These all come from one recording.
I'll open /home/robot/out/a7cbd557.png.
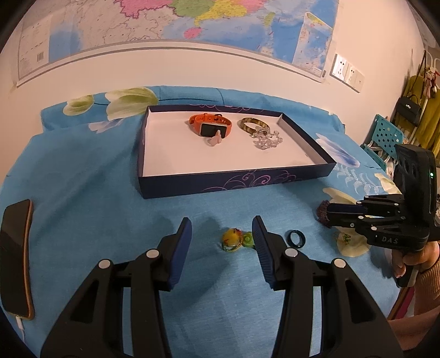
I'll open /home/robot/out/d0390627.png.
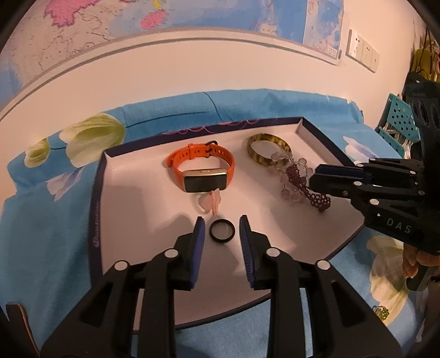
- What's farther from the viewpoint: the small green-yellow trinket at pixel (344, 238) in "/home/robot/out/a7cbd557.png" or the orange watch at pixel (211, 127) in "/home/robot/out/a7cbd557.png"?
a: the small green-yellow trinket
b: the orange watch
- b
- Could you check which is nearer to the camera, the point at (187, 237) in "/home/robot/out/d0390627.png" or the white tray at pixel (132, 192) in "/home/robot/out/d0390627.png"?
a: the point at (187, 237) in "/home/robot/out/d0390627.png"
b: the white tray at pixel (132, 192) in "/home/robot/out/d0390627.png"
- a
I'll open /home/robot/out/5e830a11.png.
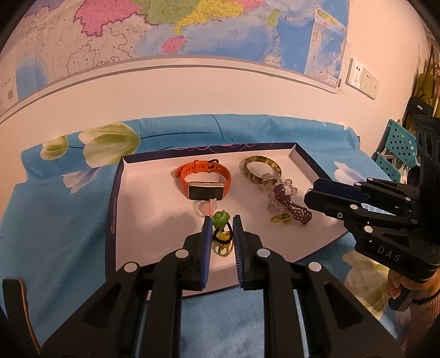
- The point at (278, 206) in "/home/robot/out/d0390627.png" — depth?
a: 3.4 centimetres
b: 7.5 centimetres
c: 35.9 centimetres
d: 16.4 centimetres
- d
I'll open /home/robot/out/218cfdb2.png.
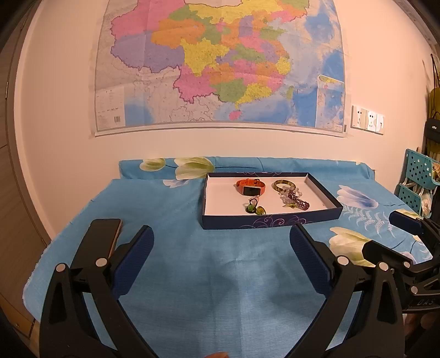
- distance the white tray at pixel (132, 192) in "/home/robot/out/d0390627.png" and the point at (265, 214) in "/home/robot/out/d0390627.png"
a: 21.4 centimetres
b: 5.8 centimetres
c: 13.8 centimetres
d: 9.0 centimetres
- c
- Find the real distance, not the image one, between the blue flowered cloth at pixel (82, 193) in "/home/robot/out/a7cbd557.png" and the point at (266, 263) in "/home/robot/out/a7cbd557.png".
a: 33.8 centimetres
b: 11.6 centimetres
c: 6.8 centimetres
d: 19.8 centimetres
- d
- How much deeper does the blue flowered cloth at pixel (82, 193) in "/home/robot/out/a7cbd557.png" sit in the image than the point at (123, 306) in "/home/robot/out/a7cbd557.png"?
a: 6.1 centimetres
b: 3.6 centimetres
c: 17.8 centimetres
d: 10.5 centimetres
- a
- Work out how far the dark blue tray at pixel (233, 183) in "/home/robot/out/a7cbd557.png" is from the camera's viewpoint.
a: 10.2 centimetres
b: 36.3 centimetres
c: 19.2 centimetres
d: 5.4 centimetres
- c
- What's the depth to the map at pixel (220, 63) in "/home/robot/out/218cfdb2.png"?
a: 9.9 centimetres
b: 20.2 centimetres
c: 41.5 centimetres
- c
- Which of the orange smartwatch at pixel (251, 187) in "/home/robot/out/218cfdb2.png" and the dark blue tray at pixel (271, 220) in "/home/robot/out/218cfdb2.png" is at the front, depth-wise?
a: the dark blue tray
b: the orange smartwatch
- a
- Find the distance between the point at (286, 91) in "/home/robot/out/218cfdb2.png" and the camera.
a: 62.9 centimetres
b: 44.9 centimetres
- b
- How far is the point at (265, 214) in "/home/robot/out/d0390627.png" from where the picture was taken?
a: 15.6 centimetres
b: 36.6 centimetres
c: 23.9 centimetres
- a
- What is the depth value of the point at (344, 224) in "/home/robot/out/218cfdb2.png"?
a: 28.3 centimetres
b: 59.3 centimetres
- a
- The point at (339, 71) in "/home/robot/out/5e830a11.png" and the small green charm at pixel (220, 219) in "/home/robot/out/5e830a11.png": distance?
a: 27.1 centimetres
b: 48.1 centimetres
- b
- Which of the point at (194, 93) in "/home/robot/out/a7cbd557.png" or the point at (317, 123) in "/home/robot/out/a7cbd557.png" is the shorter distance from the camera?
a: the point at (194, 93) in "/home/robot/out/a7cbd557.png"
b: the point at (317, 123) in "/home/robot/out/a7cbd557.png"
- a
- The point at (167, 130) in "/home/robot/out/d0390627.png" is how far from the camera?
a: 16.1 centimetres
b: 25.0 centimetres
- b
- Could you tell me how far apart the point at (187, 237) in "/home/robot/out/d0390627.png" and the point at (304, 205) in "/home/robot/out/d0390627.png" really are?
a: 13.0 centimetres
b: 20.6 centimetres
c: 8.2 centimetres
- a
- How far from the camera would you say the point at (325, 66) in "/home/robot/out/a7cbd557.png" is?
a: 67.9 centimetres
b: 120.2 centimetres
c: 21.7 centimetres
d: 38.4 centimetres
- d
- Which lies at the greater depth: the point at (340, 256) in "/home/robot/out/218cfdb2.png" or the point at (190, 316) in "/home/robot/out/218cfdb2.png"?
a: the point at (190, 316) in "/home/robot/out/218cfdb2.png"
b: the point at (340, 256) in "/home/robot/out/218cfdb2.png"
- a
